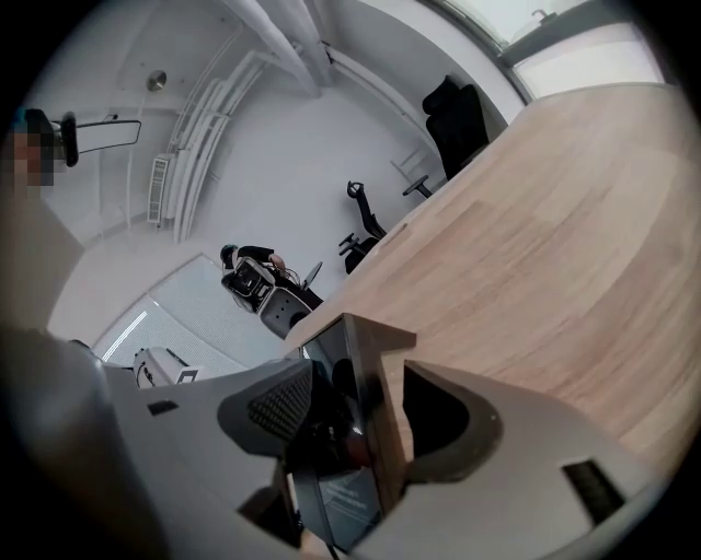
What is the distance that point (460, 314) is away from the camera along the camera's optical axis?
0.500 feet

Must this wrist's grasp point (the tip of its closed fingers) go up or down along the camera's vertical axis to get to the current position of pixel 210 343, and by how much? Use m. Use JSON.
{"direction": "down", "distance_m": 0.725}

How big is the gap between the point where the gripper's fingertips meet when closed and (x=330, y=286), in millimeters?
2423

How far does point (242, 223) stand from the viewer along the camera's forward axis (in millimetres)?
2105

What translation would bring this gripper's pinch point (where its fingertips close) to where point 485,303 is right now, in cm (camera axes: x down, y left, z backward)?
(-3.1, -13.5, -2.8)

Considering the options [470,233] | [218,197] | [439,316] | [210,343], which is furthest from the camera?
[218,197]

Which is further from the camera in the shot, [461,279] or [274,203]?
[274,203]

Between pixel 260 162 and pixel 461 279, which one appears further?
pixel 260 162

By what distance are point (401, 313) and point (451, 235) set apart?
0.495 feet

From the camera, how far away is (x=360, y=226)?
2081mm

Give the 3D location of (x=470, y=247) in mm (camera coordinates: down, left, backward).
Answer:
(-45, -156, -192)

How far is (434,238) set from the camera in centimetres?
27.9

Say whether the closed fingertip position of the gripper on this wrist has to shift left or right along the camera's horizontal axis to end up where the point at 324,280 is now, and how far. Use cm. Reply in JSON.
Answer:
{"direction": "left", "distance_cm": 41.6}

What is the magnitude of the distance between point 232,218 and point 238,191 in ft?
1.319

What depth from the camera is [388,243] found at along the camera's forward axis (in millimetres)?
460

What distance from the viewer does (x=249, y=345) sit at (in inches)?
77.06

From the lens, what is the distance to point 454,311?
6.36 inches

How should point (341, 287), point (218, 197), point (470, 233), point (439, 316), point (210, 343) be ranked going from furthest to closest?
1. point (218, 197)
2. point (210, 343)
3. point (341, 287)
4. point (470, 233)
5. point (439, 316)

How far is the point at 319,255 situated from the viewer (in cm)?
228.7

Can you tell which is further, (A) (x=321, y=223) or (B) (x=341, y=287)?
(A) (x=321, y=223)

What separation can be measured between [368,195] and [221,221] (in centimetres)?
222.8

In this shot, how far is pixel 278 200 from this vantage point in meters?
1.958

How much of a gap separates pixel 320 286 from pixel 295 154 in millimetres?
1835

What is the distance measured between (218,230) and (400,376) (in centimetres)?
309.7

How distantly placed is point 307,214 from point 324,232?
12.82 inches

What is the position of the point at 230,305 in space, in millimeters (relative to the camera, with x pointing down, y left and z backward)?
(358, 1775, -2081)

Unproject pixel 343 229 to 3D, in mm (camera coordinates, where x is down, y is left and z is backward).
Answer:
(-680, 125, -2109)
